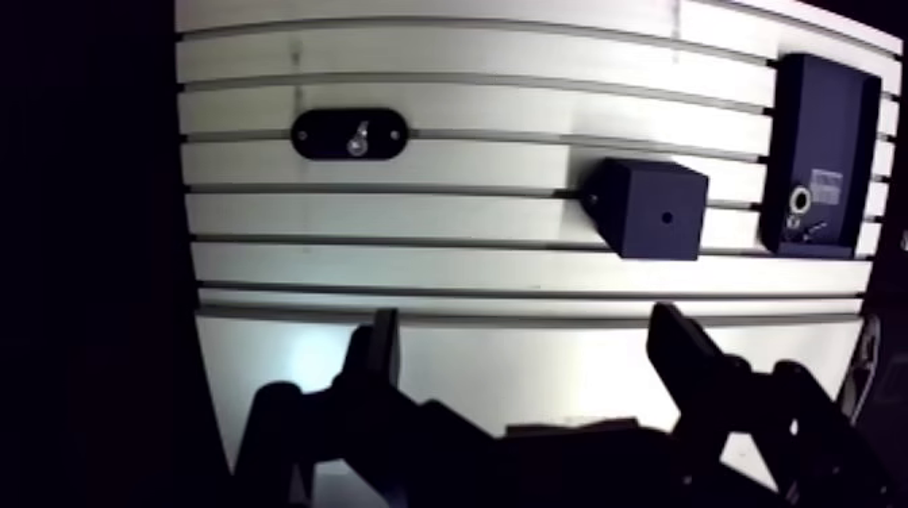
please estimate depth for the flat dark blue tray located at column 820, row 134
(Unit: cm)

roughly 42.6 centimetres

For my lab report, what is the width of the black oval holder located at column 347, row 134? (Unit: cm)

roughly 4.5 centimetres

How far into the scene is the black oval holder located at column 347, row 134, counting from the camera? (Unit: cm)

roughly 43.6 centimetres

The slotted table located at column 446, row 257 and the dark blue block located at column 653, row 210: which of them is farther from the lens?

the slotted table

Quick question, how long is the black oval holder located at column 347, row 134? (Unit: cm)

roughly 10.7 centimetres

